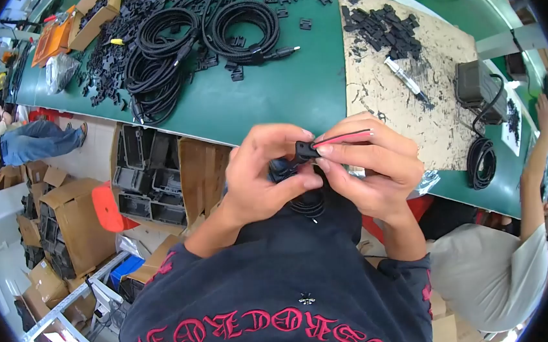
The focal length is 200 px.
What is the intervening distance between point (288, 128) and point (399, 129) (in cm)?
27.3

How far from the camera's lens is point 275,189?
0.189 m

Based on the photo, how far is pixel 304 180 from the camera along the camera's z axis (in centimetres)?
16.6

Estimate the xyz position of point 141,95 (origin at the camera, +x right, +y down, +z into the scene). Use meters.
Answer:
(-0.279, -0.157, 0.329)

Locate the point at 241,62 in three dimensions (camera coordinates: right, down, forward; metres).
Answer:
(-0.055, -0.186, 0.302)

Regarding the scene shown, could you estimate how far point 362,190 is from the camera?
164 millimetres

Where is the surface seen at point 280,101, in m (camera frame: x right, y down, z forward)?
(0.011, -0.117, 0.323)

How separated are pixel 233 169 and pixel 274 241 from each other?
10.20 inches

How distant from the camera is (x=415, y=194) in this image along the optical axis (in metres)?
0.336

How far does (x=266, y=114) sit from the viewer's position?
1.081 ft

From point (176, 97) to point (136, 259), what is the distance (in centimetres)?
189.6

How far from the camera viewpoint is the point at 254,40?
0.303m

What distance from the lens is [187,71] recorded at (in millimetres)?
319

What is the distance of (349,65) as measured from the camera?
299 mm

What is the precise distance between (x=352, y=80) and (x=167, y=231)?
1561mm

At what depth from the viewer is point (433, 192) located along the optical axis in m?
0.331
